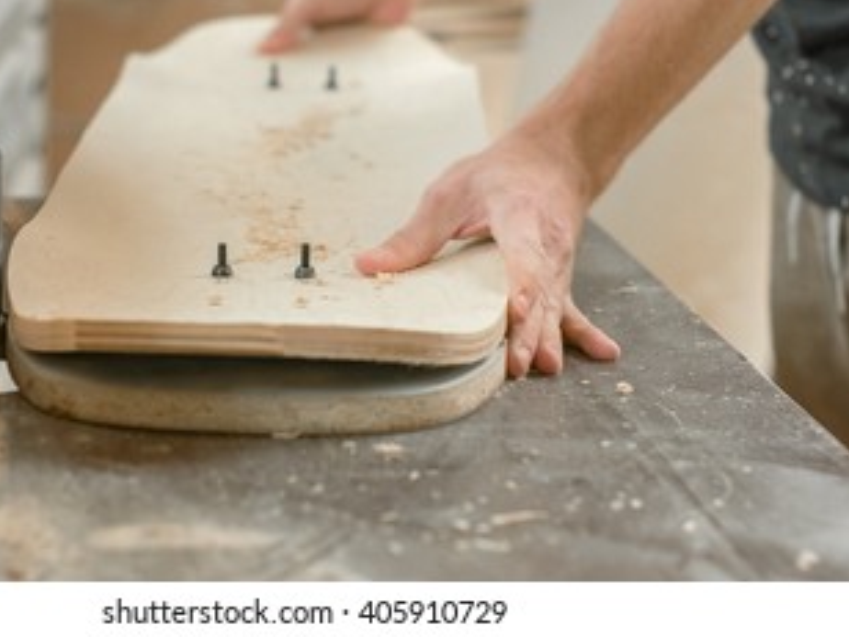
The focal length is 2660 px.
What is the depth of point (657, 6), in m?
1.22
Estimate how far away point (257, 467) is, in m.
1.06
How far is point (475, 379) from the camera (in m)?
1.11
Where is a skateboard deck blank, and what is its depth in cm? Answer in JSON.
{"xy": [257, 205], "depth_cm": 124.5}
